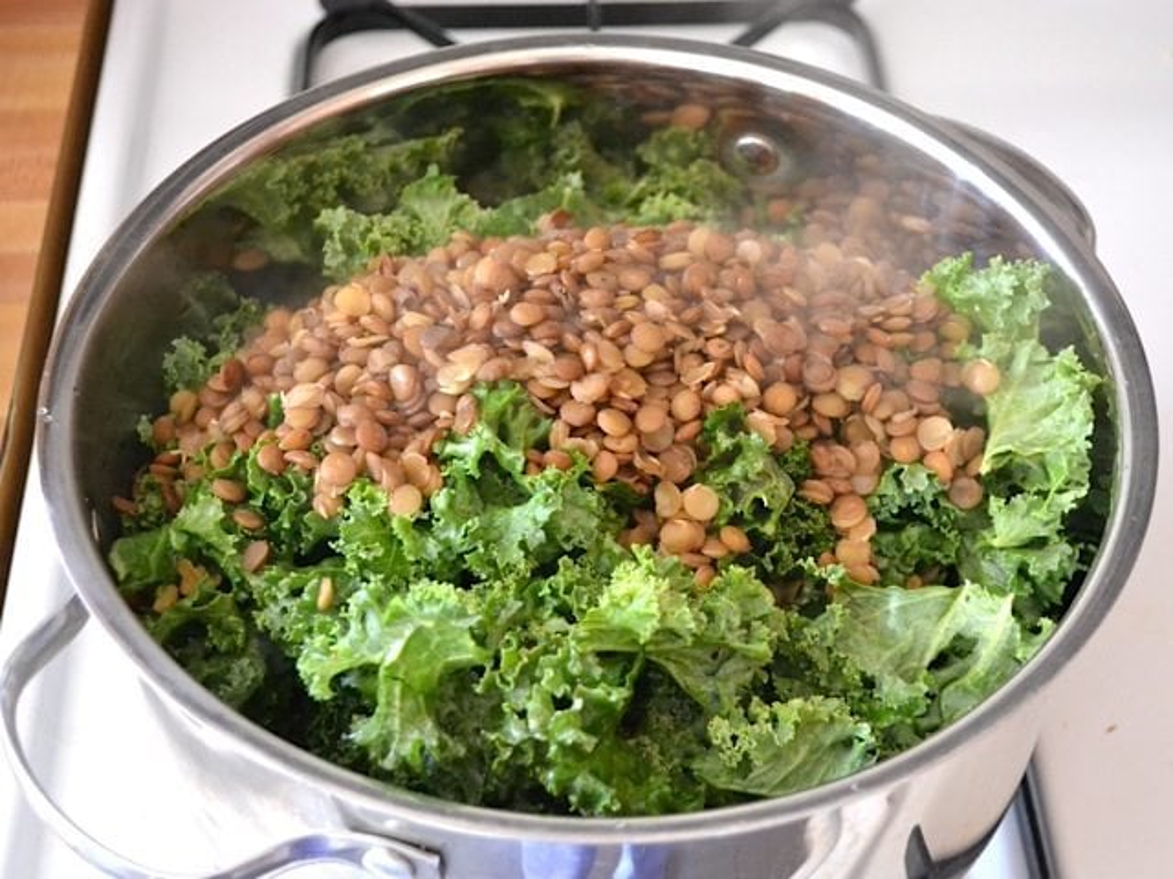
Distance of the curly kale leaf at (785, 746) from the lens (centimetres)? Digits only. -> 44.9
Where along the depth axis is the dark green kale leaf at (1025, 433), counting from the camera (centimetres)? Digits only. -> 49.4
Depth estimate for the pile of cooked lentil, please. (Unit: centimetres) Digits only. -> 49.5
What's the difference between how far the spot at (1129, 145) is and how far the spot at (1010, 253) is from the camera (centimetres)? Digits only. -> 9.0
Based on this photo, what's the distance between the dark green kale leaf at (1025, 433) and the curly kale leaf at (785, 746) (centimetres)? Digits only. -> 9.8
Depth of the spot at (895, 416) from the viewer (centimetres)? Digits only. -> 50.7
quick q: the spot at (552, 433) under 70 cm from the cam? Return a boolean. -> true
